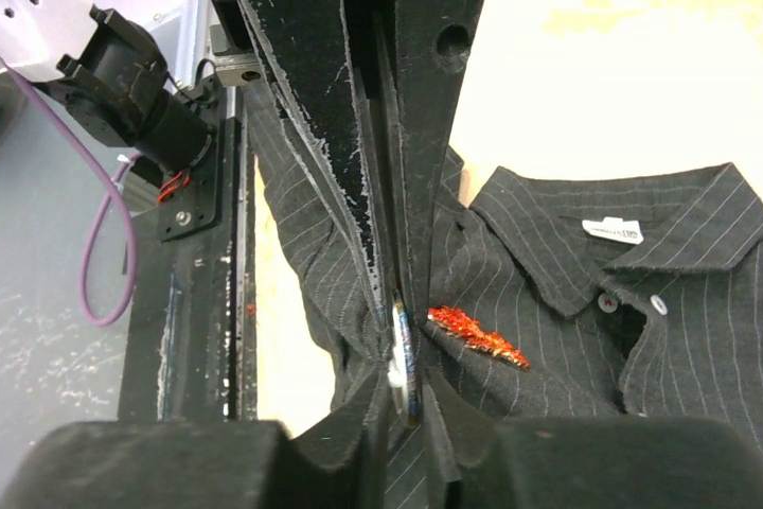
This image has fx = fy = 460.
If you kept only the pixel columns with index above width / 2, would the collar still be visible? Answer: Yes
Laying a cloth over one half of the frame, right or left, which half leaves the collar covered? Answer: Right
